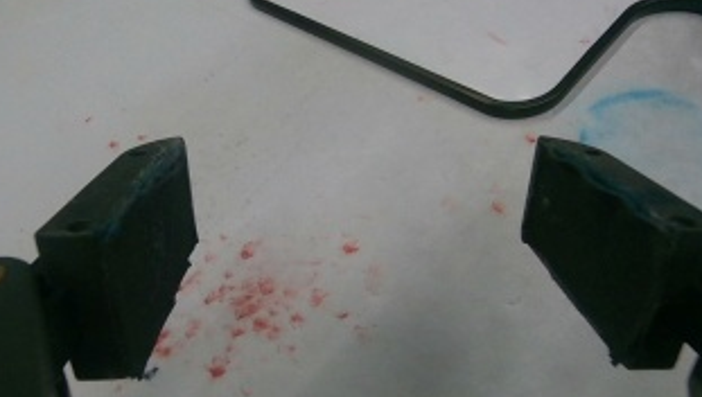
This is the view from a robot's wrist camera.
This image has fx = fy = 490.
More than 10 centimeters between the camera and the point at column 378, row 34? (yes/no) Yes
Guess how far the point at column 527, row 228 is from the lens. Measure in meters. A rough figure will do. 0.11 meters
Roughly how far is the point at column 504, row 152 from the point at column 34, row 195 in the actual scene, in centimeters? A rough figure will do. 17 centimeters
